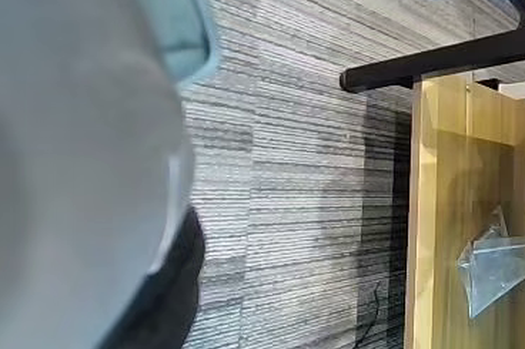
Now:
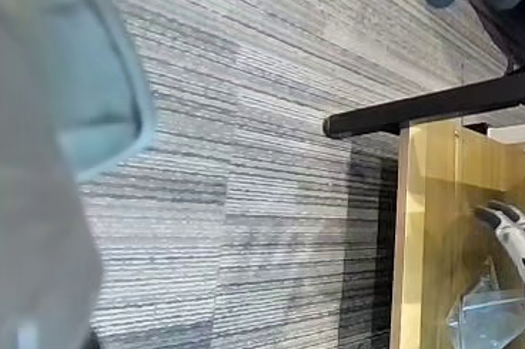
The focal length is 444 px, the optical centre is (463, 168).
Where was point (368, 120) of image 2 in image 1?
[382, 74]
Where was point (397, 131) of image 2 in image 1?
[410, 85]
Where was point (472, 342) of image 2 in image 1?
[482, 283]
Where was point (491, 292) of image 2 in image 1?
[500, 238]
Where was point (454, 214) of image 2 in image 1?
[465, 166]
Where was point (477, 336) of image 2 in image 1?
[486, 278]
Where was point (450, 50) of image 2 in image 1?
[461, 5]
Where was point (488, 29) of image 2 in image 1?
out of view
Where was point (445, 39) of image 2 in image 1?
out of view
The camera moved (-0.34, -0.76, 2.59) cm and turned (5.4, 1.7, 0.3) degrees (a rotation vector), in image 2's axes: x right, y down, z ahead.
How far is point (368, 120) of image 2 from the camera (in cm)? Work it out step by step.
Match in image 1: (382, 74)
Lens distortion: small
With the camera's turn undone = (382, 74) rotated by (-5.4, -1.7, -0.3) degrees = (369, 117)
Parallax in y = 117 - 120 = -3 px, too small to triangulate
Depth by eye ≈ 50.1 cm
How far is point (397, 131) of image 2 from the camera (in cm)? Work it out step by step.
Match in image 1: (410, 85)
Lens distortion: small
With the camera's turn undone = (410, 85) rotated by (-5.4, -1.7, -0.3) degrees = (397, 128)
Parallax in y = 128 - 131 = -3 px, too small to triangulate
Depth by eye ≈ 50.9 cm
